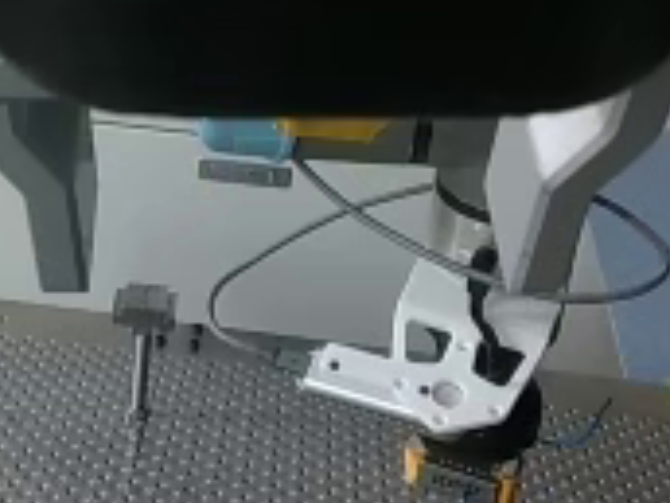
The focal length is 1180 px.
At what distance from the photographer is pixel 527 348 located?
1.888 ft

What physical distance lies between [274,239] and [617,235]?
1.379 ft

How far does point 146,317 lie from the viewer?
0.82m

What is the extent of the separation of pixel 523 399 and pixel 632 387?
42.0 cm

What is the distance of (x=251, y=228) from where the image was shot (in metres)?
1.49

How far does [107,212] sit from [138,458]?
678 mm

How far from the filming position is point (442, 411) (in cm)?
56.4

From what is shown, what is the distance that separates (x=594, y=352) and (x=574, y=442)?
0.56 meters

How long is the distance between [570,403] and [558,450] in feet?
0.27

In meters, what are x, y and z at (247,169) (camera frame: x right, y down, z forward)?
(-0.109, -0.102, 1.465)

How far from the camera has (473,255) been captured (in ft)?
1.90

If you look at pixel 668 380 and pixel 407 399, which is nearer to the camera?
pixel 407 399

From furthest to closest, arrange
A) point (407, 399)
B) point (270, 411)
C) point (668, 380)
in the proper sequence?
point (668, 380) > point (270, 411) > point (407, 399)

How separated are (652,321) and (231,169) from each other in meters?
0.54

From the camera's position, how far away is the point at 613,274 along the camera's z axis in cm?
127.3

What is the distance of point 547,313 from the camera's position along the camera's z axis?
579 millimetres

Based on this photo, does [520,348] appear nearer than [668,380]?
Yes

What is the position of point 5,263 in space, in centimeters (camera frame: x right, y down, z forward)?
(-43.0, 1.6, 151.8)

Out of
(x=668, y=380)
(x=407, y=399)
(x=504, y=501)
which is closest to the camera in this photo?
(x=407, y=399)

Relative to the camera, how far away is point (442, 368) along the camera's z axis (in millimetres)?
570

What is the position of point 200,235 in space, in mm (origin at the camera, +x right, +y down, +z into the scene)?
(-171, -20, 1498)

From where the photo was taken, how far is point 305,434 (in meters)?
0.91
